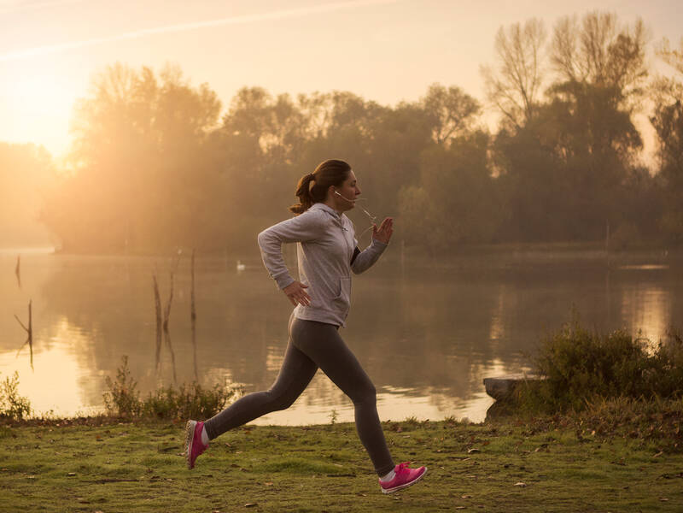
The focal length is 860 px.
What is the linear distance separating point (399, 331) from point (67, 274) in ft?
117

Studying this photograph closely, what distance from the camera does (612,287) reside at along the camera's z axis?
3875 cm

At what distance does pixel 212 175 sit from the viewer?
72.6 meters

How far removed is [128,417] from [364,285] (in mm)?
35232

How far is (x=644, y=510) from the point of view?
14.2 ft

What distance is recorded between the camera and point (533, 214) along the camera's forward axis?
6938 centimetres

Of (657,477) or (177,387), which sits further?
(177,387)

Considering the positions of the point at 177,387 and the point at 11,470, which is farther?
the point at 177,387

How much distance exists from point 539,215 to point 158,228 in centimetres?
3196

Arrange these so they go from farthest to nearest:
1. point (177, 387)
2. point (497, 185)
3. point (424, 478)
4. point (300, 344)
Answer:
point (497, 185) → point (177, 387) → point (424, 478) → point (300, 344)

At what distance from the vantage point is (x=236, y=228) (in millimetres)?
72750

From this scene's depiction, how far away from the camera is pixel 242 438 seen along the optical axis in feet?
23.7

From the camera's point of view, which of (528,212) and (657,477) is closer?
(657,477)

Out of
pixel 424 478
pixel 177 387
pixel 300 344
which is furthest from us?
pixel 177 387

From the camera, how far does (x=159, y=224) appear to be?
2881 inches

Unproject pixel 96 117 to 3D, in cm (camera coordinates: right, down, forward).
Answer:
(-2178, -1231, 7606)

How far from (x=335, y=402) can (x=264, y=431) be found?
570 centimetres

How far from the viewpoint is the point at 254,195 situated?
242 feet

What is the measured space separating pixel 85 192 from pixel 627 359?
7454cm

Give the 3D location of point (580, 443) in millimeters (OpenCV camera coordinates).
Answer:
(1811, 1416, 6508)

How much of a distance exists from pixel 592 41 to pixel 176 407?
6292 cm

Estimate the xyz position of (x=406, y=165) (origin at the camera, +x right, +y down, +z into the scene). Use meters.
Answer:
(5.27, -7.33, 69.12)

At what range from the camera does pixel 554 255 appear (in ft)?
225
